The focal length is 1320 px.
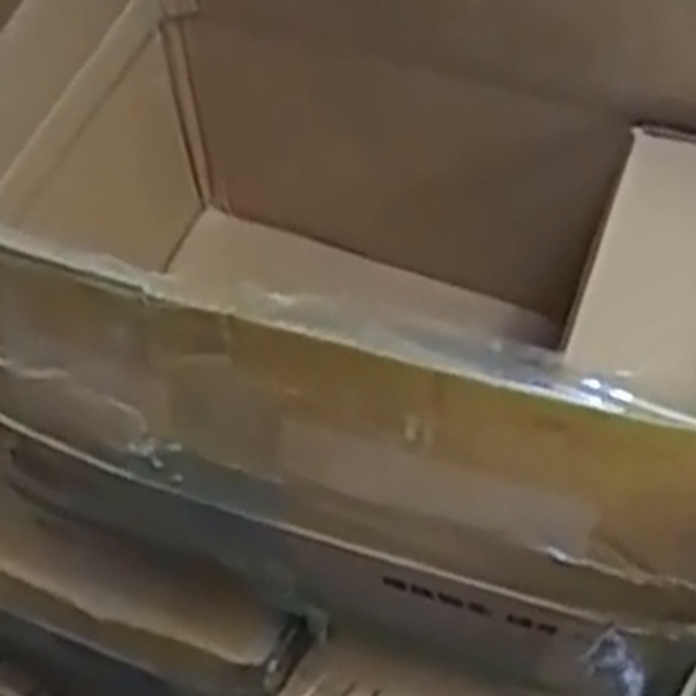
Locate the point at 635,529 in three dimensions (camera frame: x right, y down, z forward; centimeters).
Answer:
(9.9, 6.3, 44.9)

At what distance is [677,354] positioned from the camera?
53.1 centimetres

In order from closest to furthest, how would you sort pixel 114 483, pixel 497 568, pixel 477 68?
pixel 497 568
pixel 114 483
pixel 477 68

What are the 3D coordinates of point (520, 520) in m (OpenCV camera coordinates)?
(0.062, 0.062, 0.471)

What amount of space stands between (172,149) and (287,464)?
0.315 metres

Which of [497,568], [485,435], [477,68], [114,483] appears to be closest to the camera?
[485,435]

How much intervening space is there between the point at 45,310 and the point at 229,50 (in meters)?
0.266

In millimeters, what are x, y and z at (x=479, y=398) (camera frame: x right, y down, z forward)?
(44, 17, 439)

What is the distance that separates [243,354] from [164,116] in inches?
12.38

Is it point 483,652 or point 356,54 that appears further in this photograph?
point 356,54

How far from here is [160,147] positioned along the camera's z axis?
29.40 inches

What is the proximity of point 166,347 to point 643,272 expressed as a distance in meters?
0.204

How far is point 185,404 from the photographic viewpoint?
0.494 meters

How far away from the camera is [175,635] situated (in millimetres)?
680

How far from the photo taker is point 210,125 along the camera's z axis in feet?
2.516

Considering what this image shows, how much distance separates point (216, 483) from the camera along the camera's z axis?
0.522 meters

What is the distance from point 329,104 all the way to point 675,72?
0.223m

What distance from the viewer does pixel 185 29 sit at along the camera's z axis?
693mm

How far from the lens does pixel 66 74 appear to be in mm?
594

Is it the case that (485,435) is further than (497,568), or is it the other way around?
(497,568)

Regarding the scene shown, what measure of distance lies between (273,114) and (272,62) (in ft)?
0.144

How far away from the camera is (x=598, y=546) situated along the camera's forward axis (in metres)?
0.460
